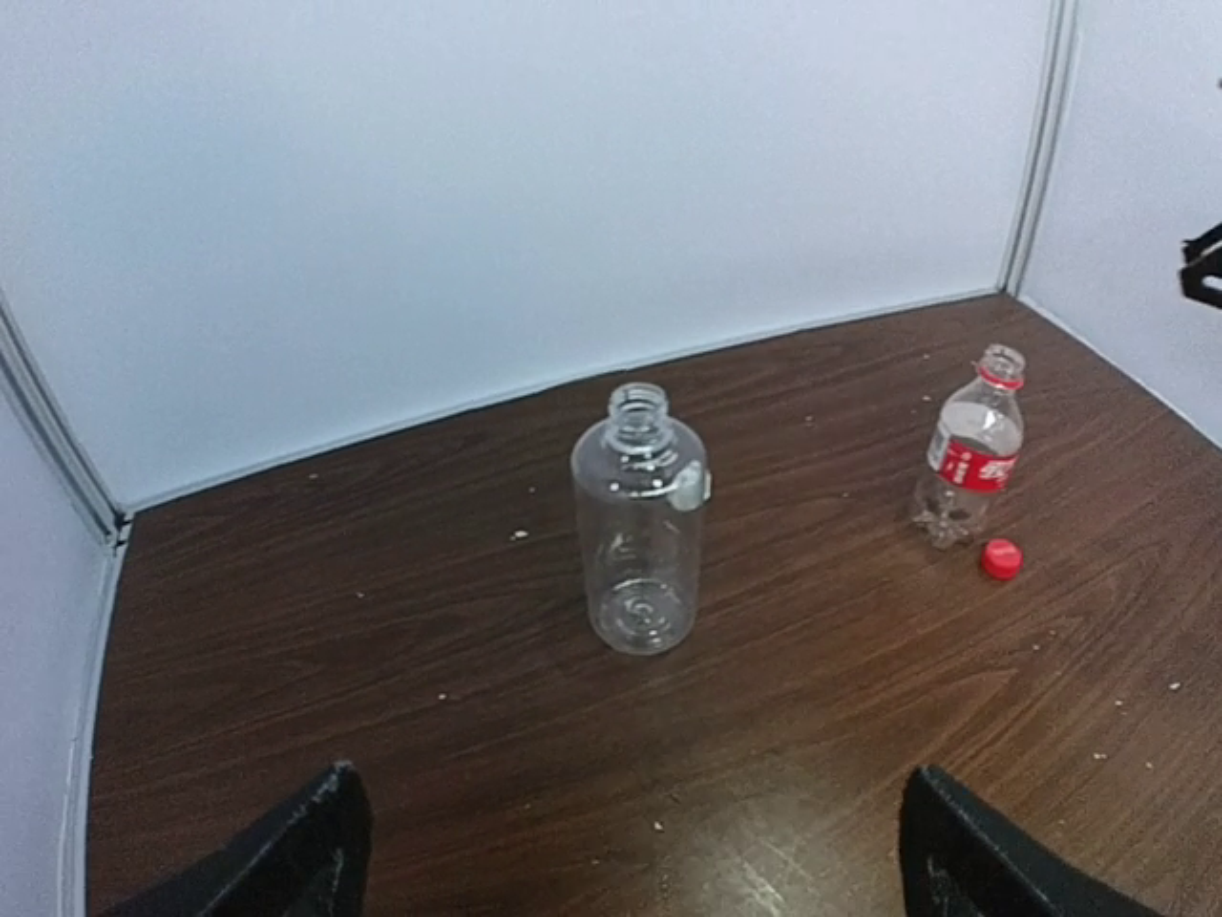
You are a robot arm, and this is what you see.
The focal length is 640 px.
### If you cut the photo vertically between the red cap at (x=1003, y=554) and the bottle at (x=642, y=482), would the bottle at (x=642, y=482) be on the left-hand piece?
Yes

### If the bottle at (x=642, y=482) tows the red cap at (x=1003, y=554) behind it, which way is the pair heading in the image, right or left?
Left

